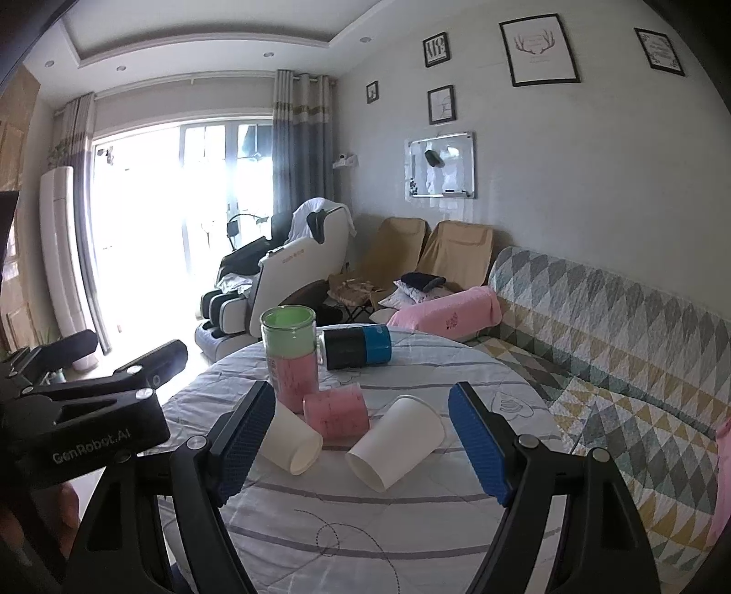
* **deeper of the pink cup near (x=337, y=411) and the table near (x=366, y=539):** the pink cup
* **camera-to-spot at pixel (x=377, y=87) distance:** 1.86 metres
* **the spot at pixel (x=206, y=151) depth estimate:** 2.08 metres
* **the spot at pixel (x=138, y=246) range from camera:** 1.94 metres
